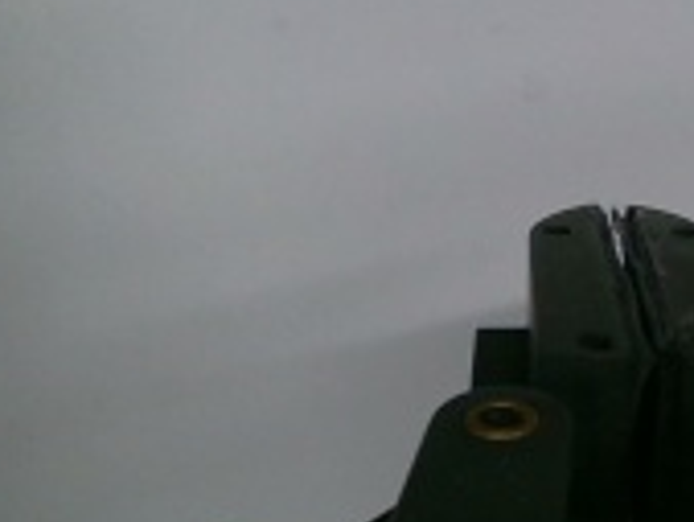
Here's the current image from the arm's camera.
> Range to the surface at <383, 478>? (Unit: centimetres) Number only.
17.9
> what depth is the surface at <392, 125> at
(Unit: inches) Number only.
8.4
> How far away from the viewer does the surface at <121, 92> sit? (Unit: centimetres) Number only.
22.0
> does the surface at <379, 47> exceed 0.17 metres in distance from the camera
Yes
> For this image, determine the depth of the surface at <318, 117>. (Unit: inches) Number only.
8.5
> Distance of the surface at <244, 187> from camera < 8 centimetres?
No
